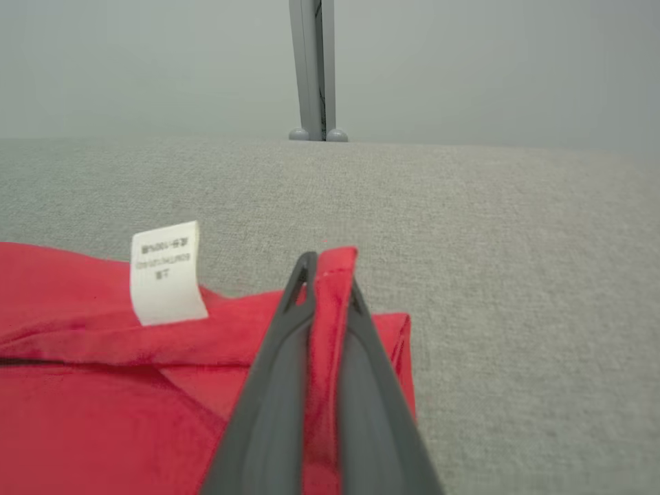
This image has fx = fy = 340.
Q1. Need depth of point (613,213) from the camera. Round it.
A1. Roughly 22cm.

Q2. i need the depth for point (568,207)
Round it.
A2. I'd say 23cm.

Q3. Give me the depth of point (591,139). Round it.
A3. About 53cm.

Q4. Point (57,220) closer than point (355,331)?
A4. Nope.

